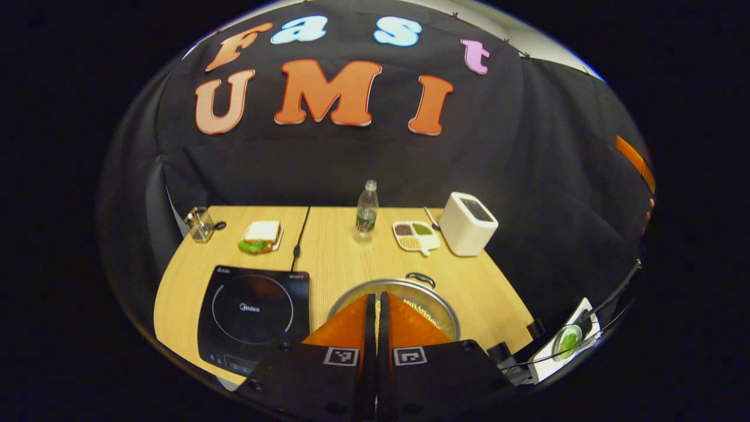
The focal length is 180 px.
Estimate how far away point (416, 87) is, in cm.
47.4
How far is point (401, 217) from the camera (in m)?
0.710
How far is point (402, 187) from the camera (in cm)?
71.3
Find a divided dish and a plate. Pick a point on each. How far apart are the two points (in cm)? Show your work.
Divided dish: pixel (415, 235), depth ~ 59.0 cm
Plate: pixel (277, 243), depth ~ 46.6 cm
Gap in the image plane ~ 40.7 cm
Depth gap = 59.0 - 46.6 = 12.4 cm
Straight-line distance = sqrt(gap in the image plane**2 + depth gap**2) = sqrt(40.7**2 + 12.4**2) = 42.5 cm
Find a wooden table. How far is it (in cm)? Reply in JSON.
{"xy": [342, 252], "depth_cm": 49.5}
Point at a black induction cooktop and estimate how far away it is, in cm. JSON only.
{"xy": [252, 311], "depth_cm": 24.6}
